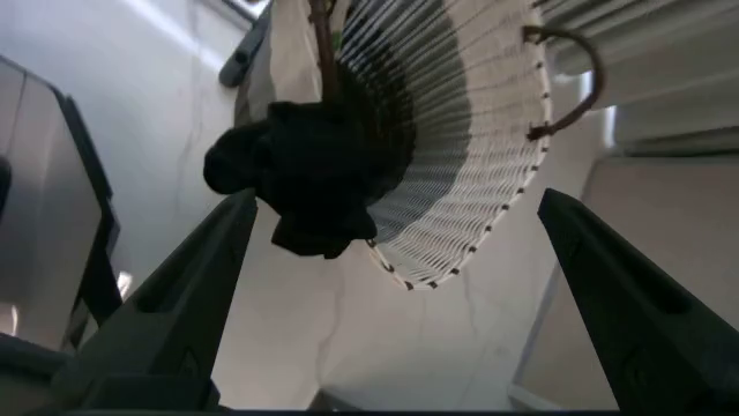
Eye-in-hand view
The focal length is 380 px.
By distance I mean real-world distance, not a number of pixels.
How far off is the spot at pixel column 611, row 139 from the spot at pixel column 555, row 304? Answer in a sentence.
Going straight from the spot at pixel column 555, row 304 to the spot at pixel column 611, row 139 covers 58.3 centimeters.
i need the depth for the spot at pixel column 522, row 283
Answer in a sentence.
The range from the camera to the spot at pixel column 522, row 283 is 112.2 centimeters.
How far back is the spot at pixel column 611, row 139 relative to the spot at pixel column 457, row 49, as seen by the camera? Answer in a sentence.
In this image, the spot at pixel column 611, row 139 is behind the spot at pixel column 457, row 49 by roughly 63.9 centimeters.
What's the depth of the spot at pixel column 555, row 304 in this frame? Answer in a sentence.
The distance between the lens and the spot at pixel column 555, row 304 is 115.8 centimeters.
